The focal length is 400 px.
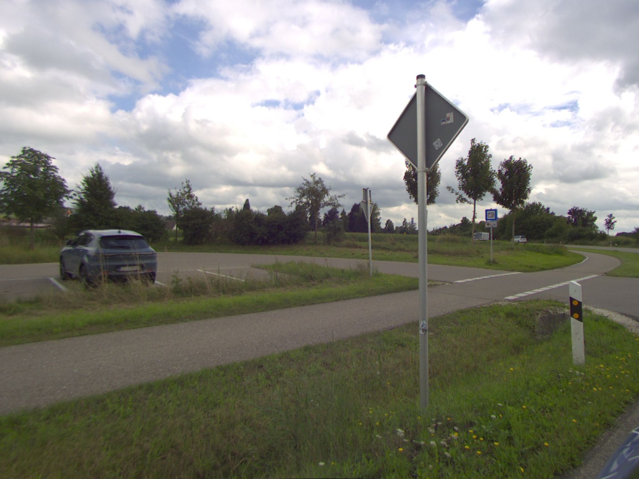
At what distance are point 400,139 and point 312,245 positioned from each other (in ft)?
84.0

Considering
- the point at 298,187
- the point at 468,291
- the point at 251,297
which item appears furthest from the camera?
the point at 298,187

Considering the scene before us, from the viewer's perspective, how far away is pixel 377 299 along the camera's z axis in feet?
33.0

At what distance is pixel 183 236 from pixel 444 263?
792 inches

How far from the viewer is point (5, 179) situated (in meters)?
19.2

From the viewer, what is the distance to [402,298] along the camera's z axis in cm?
1009

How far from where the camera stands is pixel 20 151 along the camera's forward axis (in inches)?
778

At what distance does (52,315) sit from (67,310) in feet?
3.08

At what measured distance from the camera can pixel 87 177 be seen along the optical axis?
103 ft

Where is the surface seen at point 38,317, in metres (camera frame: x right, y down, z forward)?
(-5.04, 1.35, 7.23)

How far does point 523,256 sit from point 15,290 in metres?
25.4

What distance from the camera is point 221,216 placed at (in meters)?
29.7

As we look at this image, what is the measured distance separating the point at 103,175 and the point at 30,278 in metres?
21.9

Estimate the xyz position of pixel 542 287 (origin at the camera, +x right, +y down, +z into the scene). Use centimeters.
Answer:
(689, 144, 1216)

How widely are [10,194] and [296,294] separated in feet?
55.3

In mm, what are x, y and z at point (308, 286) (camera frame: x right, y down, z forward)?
(-350, 1424, 12586)

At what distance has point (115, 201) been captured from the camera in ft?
108

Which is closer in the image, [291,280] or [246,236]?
[291,280]

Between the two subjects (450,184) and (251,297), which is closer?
(251,297)

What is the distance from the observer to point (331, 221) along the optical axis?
3039 centimetres

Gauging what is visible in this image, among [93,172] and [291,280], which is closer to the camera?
[291,280]

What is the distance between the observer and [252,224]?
29.7 meters

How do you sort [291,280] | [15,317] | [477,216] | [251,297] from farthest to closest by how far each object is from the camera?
[477,216]
[291,280]
[251,297]
[15,317]
